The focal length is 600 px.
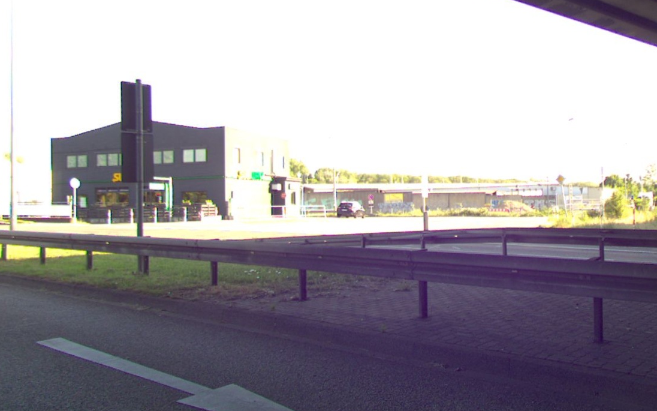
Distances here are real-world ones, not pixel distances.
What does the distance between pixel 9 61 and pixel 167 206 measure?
1074 inches

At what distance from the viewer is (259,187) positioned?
53796 mm

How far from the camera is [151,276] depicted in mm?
11362

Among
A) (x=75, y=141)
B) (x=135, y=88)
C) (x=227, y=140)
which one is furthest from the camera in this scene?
(x=75, y=141)

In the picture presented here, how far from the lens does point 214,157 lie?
49742 millimetres

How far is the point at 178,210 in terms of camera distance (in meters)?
49.1

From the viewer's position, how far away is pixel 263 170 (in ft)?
180

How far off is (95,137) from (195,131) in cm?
1042

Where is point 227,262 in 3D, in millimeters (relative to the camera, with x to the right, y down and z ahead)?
(-1348, 750, 8517)

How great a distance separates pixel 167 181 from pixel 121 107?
36.7 metres

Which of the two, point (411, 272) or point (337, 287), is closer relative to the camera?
point (411, 272)

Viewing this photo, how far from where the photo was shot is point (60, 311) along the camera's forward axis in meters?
8.90

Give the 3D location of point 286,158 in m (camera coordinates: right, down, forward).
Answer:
(-3.83, -4.35, 58.12)

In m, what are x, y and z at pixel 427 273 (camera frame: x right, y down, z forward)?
(1.01, 0.67, 5.99)

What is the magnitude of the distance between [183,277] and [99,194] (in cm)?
4710

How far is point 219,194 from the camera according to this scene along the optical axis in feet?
163

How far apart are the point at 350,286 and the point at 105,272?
5.68 metres

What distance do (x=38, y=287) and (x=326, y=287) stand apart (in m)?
5.39

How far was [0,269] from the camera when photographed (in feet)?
43.7

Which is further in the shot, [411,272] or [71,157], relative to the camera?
[71,157]

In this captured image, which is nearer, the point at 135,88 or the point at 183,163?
the point at 135,88

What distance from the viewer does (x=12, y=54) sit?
20.8 meters

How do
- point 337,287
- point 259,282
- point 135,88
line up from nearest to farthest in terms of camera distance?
point 337,287 < point 259,282 < point 135,88
